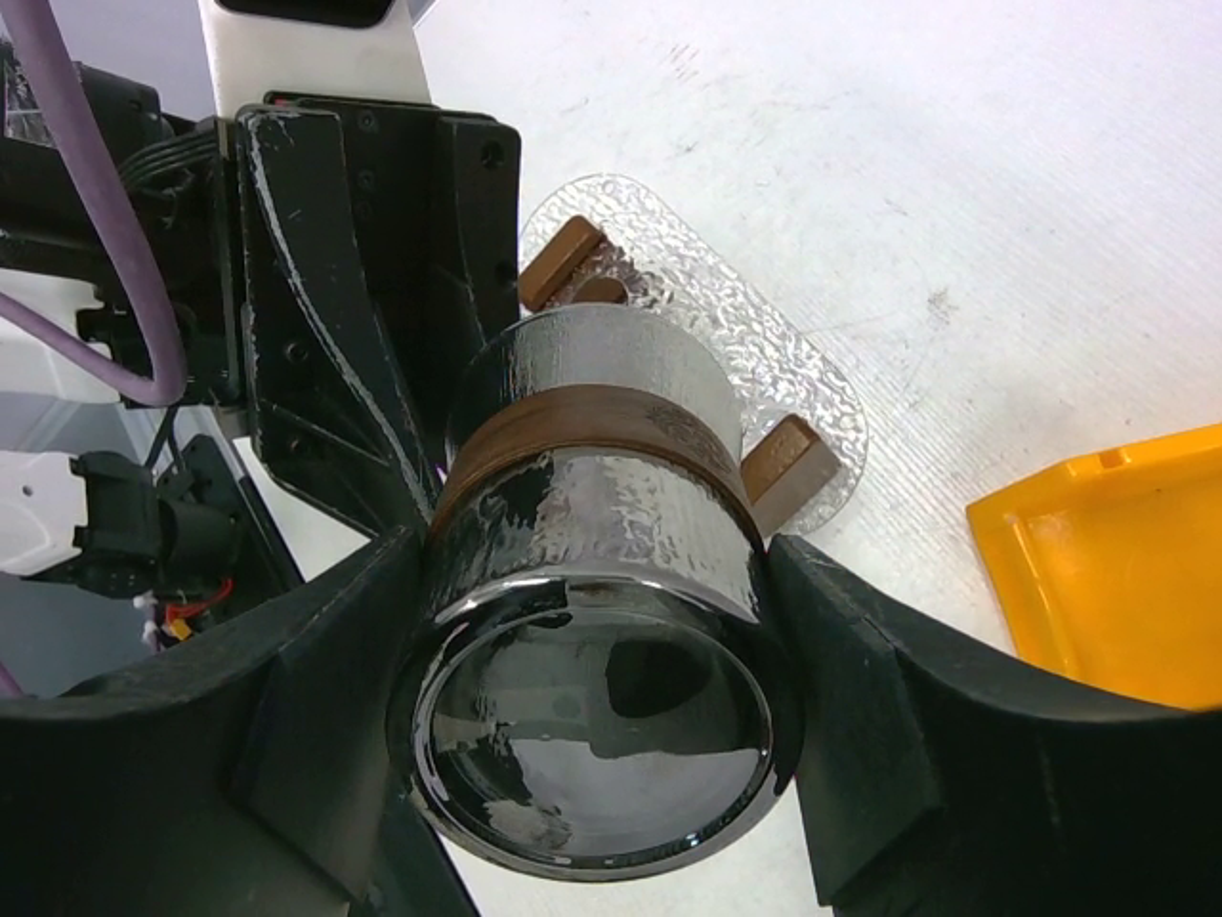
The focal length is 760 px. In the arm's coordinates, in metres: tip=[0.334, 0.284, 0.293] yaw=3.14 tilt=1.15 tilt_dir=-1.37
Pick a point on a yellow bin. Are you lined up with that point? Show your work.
Yellow bin: at (1100, 549)
Going straight down, the gripper lands at: (592, 550)
Offset right in the picture ≈ 0.132 m
Offset up in the picture ≈ 0.023 m
Picture right, in the arm's axes = (cos(yaw), sin(yaw)) = (cos(3.14), sin(3.14)) = (-1.000, 0.002)
Picture up, in the arm's axes = (-sin(yaw), cos(yaw)) = (-0.002, -1.000)
Move = offset right × picture right + offset up × picture up = 0.132 × (-1.000, 0.002) + 0.023 × (-0.002, -1.000) = (-0.132, -0.023) m
Target = tip + move = (0.334, 0.284) + (-0.132, -0.023) = (0.202, 0.261) m
Length of the move = √((-0.132)² + (-0.023)²) = 0.134 m
Lined up (within 0.02 m)? 0.134 ≥ 0.02, so no
